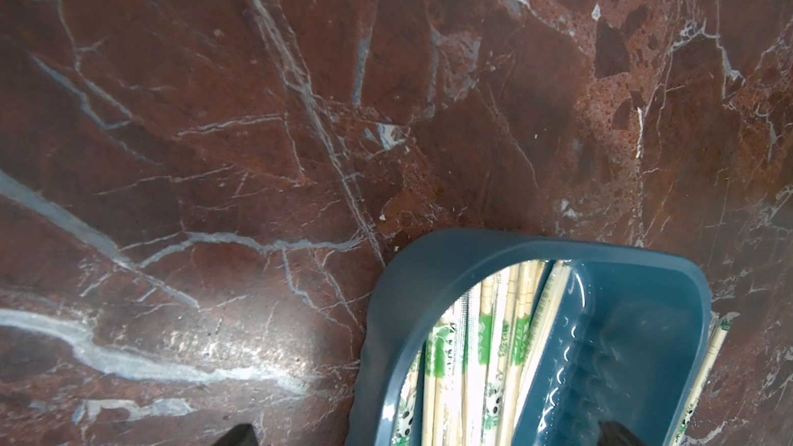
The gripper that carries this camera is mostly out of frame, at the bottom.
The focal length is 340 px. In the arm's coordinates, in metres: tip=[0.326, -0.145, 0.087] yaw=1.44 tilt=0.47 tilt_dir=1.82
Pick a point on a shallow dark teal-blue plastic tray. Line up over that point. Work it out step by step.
Shallow dark teal-blue plastic tray: pixel (623, 355)
Spot straight below the gripper: (357, 316)
Error right in the picture ≈ 0.146 m
Error up in the picture ≈ -0.040 m
Picture right, in the arm's axes = (cos(yaw), sin(yaw)) = (cos(1.44), sin(1.44)) = (0.130, 0.991)
Picture up, in the arm's axes = (-sin(yaw), cos(yaw)) = (-0.991, 0.130)
Move = error right · picture right + error up · picture up = 0.146 · (0.130, 0.991) + (-0.040) · (-0.991, 0.130) = (0.059, 0.139) m
New position = tip + move = (0.326, -0.145) + (0.059, 0.139) = (0.385, -0.006) m
Length of the move = √(0.059² + 0.139²) = 0.151 m
Lined up before the move (within 0.02 m)? 0.151 ≥ 0.02, so no
